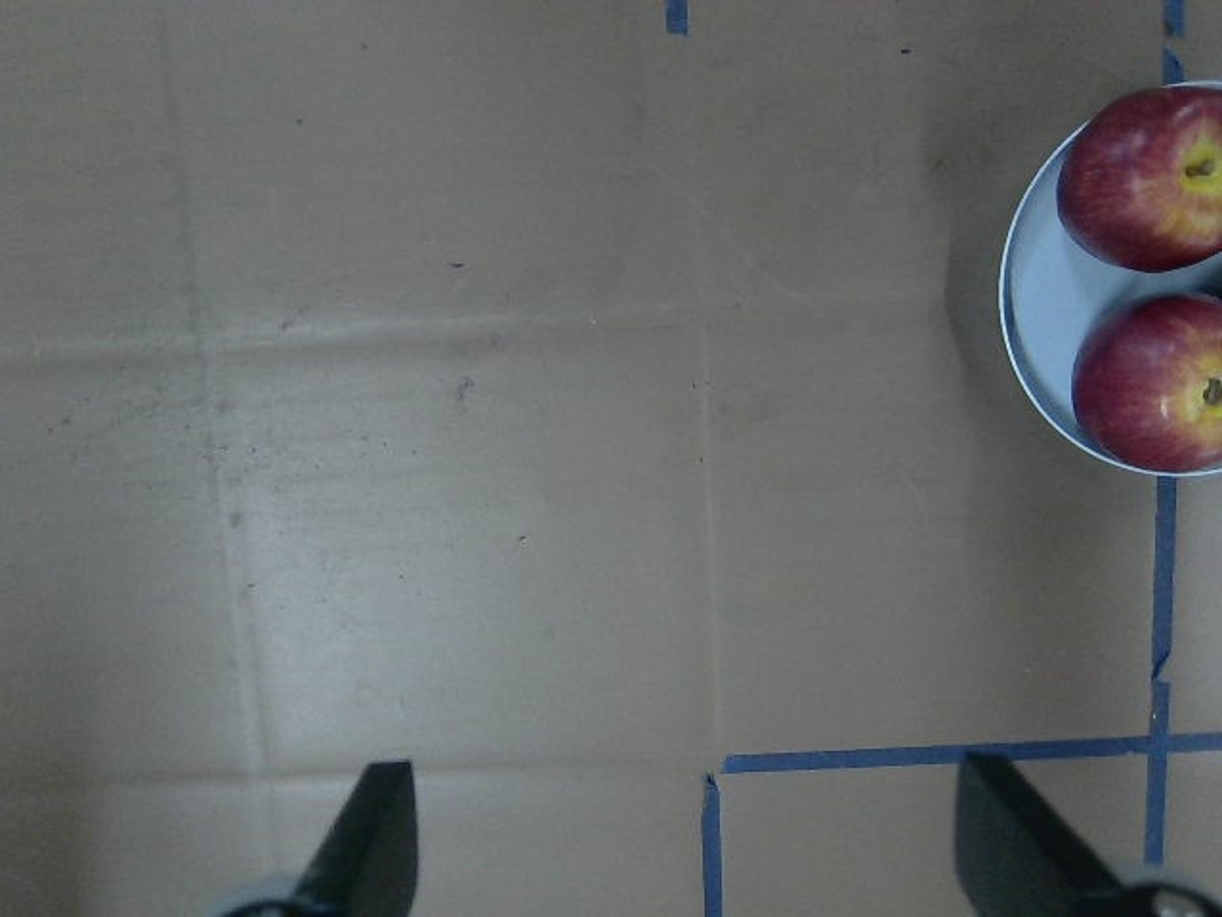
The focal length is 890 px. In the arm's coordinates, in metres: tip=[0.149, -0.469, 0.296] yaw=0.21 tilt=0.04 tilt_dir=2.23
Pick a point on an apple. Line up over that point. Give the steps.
Apple: pixel (1138, 186)
Spot straight below the gripper: (654, 535)
Gap right in the image: about 0.200 m
Gap up in the image: about 0.154 m
Image right, in the arm's axes = (cos(yaw), sin(yaw)) = (cos(0.21), sin(0.21)) = (0.978, 0.208)
Image up, in the arm's axes = (-sin(yaw), cos(yaw)) = (-0.208, 0.978)
Move = gap right * image right + gap up * image up = 0.200 * (0.978, 0.208) + 0.154 * (-0.208, 0.978) = (0.164, 0.192) m
Goal = tip + move = (0.149, -0.469) + (0.164, 0.192) = (0.313, -0.277) m
Distance to move = sqrt(0.164^2 + 0.192^2) = 0.253 m
Lined up to begin with (within 0.02 m)? 0.253 >= 0.02, so no
